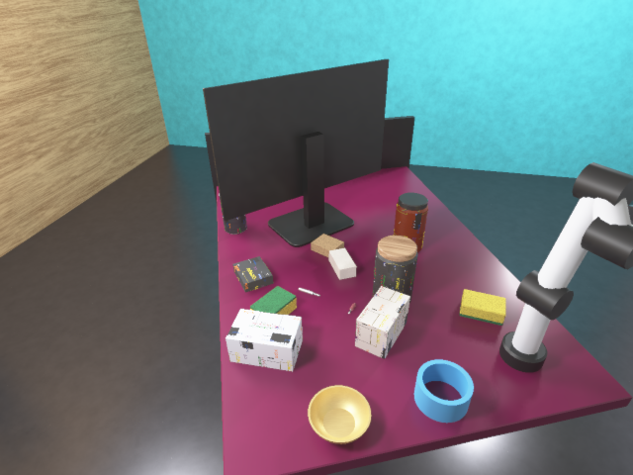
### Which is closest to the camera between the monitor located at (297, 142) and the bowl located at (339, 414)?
the bowl

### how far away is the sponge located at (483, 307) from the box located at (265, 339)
18.3 inches

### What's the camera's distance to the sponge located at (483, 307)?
34.7 inches

